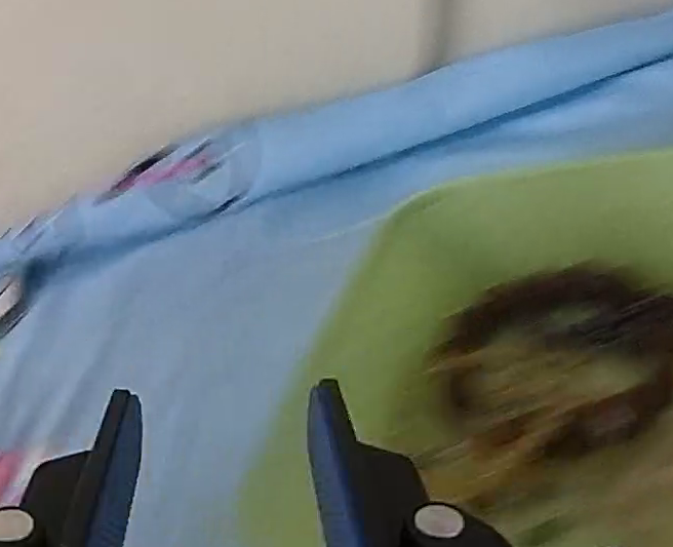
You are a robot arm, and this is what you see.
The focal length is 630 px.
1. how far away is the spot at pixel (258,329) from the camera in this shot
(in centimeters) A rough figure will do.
31 centimeters
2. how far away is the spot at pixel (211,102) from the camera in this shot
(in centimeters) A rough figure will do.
42 centimeters
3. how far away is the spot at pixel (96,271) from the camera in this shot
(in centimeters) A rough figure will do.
43 centimeters
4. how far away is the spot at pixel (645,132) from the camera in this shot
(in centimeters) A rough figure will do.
31 centimeters
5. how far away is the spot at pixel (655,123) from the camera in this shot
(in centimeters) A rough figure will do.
31 centimeters
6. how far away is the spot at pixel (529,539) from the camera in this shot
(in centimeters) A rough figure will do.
17 centimeters
